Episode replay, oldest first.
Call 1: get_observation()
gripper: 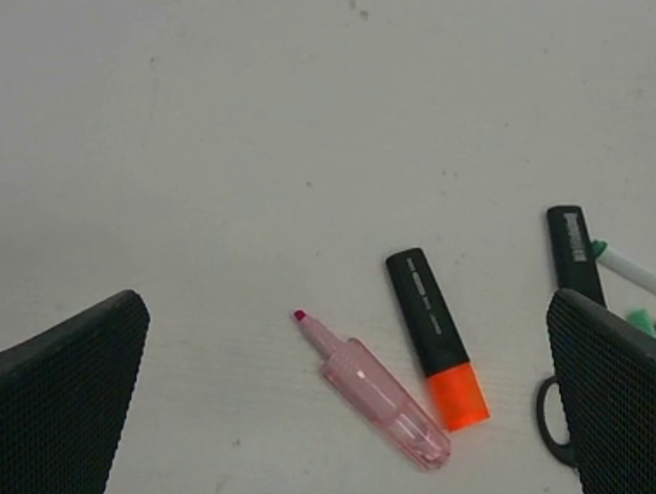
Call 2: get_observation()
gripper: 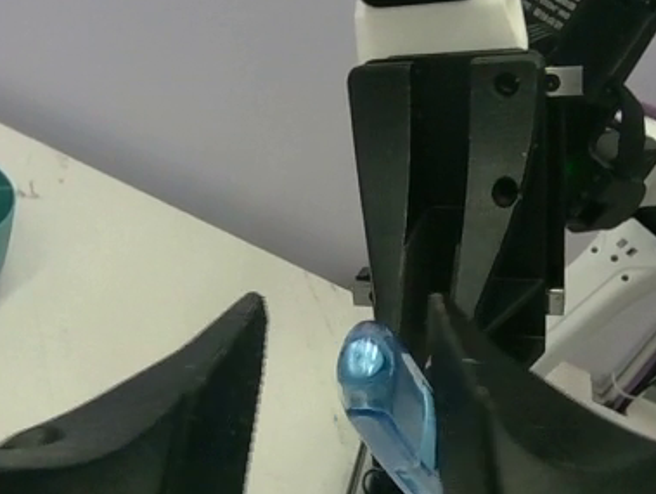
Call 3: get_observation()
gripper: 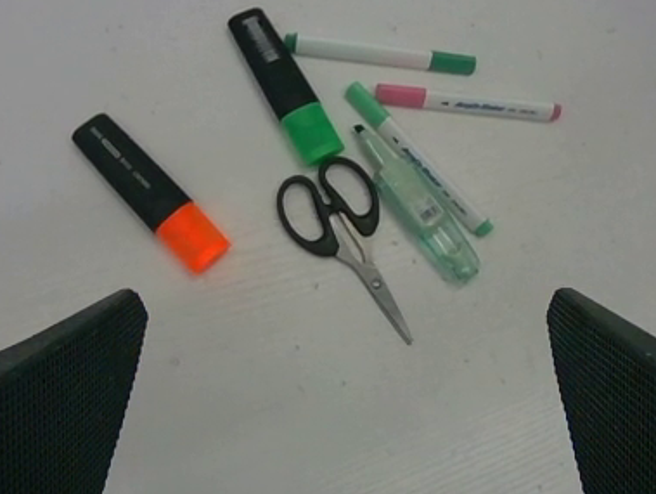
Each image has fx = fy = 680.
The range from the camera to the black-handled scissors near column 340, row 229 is 15 inches.
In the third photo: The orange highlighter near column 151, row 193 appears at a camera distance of 15 inches.
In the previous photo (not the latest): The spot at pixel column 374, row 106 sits 8 inches from the camera.
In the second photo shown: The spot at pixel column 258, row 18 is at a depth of 30 inches.
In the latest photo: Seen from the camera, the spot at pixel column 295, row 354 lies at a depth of 15 inches.
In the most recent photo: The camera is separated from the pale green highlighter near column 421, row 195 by 16 inches.
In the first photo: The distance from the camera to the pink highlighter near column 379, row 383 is 14 inches.
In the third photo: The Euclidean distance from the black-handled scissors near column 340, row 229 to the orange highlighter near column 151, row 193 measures 4 inches.
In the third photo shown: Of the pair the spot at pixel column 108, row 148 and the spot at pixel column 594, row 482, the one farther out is the spot at pixel column 108, row 148.
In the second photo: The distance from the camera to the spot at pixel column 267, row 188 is 34 inches.
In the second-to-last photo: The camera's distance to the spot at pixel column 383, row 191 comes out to 8 inches.
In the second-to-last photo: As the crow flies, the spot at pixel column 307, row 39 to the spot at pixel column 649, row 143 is 19 inches.
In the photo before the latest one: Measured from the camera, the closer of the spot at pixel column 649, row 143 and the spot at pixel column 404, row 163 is the spot at pixel column 404, row 163.
